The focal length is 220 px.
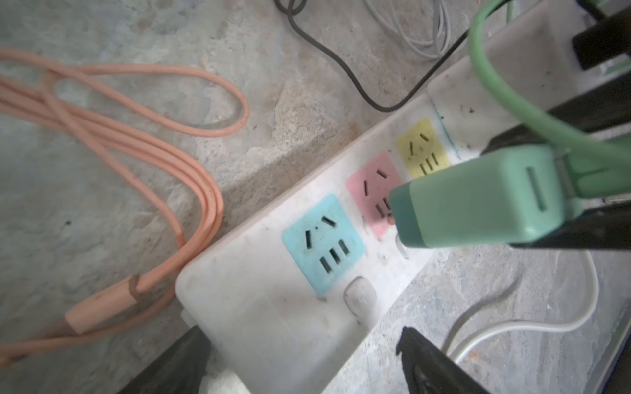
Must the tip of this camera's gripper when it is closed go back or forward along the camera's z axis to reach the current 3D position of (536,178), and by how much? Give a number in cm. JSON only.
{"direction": "back", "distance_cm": 3.1}

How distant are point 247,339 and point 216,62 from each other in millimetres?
133

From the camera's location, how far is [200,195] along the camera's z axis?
111 mm

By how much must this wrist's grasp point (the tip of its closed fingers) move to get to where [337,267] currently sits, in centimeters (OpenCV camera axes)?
(1.6, -2.5, 1.1)

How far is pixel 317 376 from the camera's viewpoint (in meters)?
0.096

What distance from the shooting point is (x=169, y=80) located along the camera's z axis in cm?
11.4

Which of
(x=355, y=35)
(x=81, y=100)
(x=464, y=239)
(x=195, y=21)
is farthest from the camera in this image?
(x=355, y=35)

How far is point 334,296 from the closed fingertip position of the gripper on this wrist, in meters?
0.021

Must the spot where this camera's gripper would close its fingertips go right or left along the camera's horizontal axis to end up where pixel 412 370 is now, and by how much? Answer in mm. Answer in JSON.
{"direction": "right", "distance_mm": 42}

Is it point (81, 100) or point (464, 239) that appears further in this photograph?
point (81, 100)

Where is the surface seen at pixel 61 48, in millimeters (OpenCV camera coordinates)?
(-109, -68, 99)

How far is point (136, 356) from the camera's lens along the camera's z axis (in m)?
0.099

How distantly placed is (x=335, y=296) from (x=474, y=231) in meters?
0.061

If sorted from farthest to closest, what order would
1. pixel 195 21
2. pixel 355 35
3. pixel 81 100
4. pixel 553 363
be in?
pixel 553 363 → pixel 355 35 → pixel 195 21 → pixel 81 100

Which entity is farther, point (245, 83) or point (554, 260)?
point (554, 260)

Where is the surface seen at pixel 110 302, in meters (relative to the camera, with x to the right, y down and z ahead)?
(-0.077, 0.034, 0.087)

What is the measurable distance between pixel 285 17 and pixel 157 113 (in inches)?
3.90

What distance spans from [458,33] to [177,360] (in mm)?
309

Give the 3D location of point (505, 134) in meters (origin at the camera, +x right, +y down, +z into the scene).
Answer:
(0.068, -0.023, 0.074)

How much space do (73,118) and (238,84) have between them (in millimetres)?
77

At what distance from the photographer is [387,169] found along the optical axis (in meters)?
0.123

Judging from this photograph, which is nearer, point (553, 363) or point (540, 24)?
point (540, 24)

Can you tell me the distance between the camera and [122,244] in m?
0.101

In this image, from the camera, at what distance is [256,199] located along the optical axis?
12.5 cm

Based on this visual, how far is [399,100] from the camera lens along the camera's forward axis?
0.174 meters

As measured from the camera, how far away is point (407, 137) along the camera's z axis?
5.12 inches

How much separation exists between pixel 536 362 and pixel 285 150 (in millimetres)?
301
